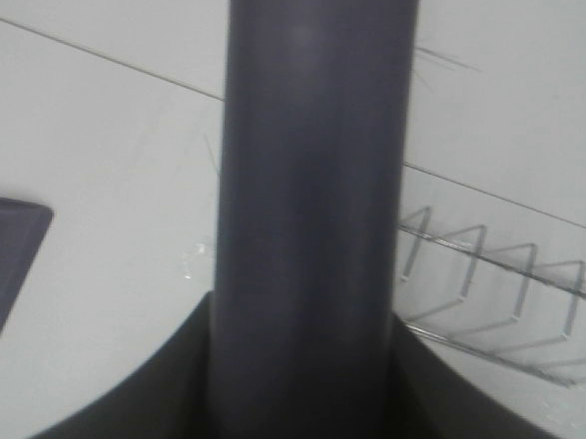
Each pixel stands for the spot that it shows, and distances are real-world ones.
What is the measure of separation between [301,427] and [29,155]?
1.337 ft

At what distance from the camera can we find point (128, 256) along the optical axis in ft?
1.32

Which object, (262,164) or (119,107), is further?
(119,107)

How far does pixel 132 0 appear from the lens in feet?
1.52

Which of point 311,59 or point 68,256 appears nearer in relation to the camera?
point 311,59

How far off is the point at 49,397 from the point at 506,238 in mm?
392

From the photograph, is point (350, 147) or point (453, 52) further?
point (453, 52)

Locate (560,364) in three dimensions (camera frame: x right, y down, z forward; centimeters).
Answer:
(22.1, 12.0, 42.5)

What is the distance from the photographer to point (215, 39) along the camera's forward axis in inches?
18.27

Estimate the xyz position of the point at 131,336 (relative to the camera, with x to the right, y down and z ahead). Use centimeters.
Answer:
(-12.4, 9.0, 38.9)

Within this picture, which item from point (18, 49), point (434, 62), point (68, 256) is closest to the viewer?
point (68, 256)

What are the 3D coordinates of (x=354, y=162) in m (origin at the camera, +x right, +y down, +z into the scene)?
(0.010, -0.009, 0.080)

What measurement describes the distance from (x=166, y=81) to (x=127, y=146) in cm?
7.1

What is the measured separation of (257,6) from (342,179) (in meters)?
0.03

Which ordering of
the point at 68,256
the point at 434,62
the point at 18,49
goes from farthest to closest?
the point at 434,62
the point at 18,49
the point at 68,256

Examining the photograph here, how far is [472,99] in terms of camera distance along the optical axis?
1.589 ft

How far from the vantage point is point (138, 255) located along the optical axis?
40.5 centimetres

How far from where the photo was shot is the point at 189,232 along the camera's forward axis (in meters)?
0.41

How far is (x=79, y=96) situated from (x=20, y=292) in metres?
0.17

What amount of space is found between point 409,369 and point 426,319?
35.6 centimetres

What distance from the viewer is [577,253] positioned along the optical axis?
1.488ft

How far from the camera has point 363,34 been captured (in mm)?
78

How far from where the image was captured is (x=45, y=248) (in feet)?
1.30
